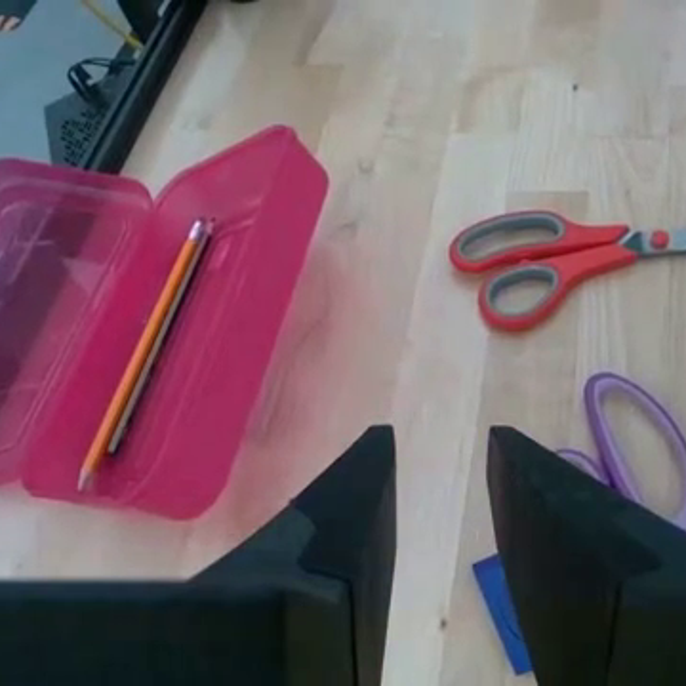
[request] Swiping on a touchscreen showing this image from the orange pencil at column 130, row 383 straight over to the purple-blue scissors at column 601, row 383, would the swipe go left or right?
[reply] right
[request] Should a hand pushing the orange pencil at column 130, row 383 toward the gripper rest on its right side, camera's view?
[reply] no
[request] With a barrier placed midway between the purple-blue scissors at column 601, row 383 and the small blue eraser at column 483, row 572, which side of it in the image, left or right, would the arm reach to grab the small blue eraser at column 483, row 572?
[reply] left
